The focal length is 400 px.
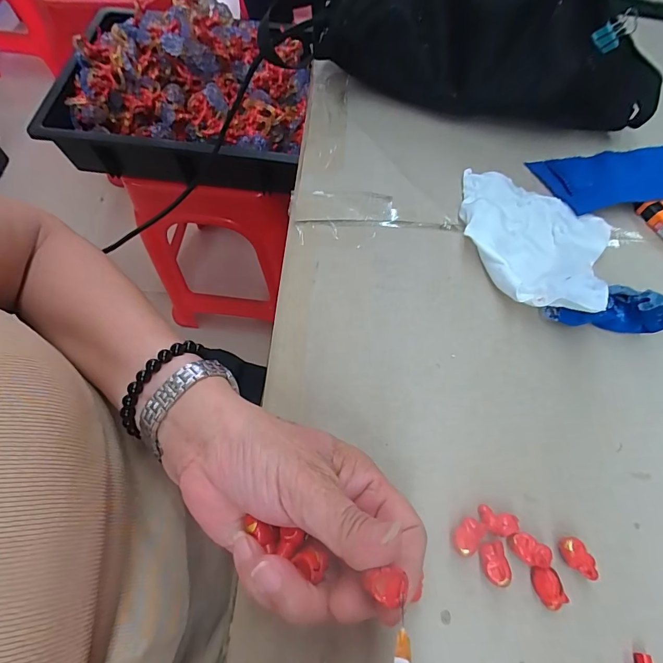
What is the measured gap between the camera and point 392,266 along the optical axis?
30.0cm

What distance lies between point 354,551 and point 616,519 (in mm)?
174

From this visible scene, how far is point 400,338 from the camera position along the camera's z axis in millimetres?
278

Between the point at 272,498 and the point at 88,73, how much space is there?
0.705 meters

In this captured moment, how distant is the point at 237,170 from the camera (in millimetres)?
604

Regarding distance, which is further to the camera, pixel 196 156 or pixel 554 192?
pixel 196 156

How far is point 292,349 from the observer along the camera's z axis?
11.08 inches

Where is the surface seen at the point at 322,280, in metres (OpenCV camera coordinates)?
(-0.007, -0.038, 0.301)

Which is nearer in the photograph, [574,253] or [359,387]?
[359,387]

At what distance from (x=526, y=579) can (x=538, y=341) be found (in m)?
0.144

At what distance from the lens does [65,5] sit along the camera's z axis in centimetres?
82.2

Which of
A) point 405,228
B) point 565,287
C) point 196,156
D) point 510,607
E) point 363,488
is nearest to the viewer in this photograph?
point 363,488

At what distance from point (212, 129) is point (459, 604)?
61.8 centimetres

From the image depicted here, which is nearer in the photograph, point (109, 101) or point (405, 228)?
point (405, 228)

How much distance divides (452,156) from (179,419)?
303mm

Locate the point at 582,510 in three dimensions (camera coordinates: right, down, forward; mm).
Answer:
(149, 106, 237)

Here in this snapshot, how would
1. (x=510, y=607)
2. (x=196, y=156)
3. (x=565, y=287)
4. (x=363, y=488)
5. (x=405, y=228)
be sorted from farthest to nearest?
(x=196, y=156) > (x=405, y=228) > (x=565, y=287) > (x=510, y=607) > (x=363, y=488)

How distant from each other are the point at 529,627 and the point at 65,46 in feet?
3.993

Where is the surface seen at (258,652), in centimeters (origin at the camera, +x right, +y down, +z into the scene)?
(-4.0, 17.3, 21.7)

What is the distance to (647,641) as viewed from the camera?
0.695 feet

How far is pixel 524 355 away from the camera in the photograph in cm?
27.1

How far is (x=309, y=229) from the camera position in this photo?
1.055 ft

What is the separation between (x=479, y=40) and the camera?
0.311 meters
